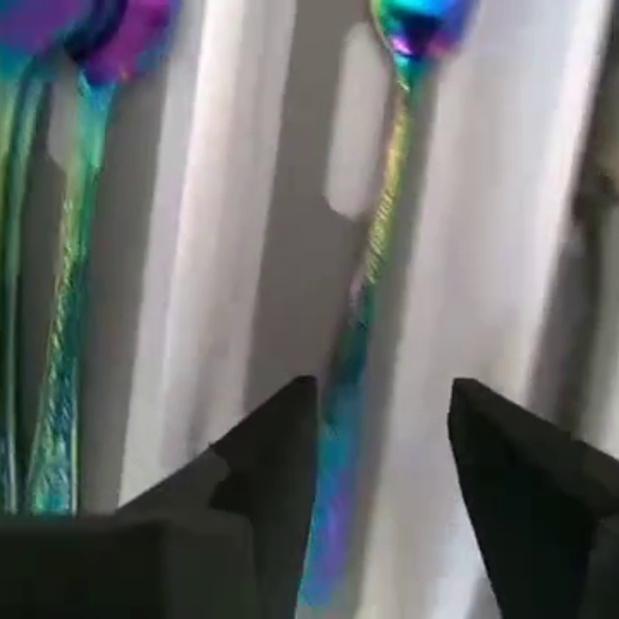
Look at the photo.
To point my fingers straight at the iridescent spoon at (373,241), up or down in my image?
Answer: up
